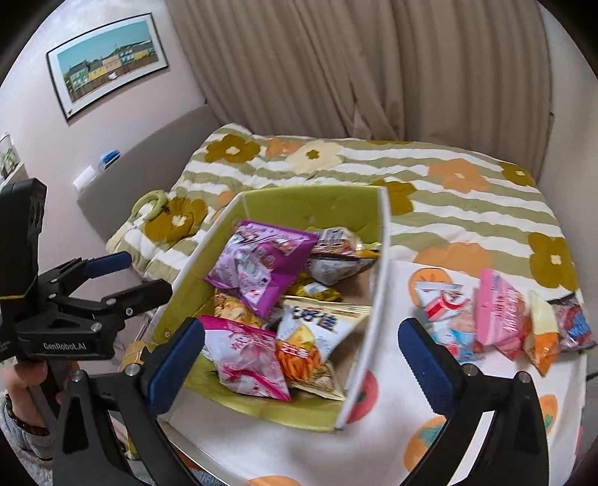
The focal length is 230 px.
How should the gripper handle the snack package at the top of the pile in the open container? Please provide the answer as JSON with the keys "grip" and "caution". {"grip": "gentle pinch", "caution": "Avoid squeezing hard, as the contents may be crushed or the package may burst."}
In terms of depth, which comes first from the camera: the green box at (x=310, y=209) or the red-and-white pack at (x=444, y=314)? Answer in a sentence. Of the green box at (x=310, y=209) and the red-and-white pack at (x=444, y=314), the shallower in depth is the red-and-white pack.
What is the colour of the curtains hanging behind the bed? Greyish beige
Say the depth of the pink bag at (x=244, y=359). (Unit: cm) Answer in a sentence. The pink bag at (x=244, y=359) has a depth from the camera of 21.3 centimeters.
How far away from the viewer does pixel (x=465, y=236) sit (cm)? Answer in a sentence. The distance from the camera to pixel (x=465, y=236) is 59.1 centimeters.
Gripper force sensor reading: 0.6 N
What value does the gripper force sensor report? The gripper force sensor reports 0.6 N.
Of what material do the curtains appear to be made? Woven fabric
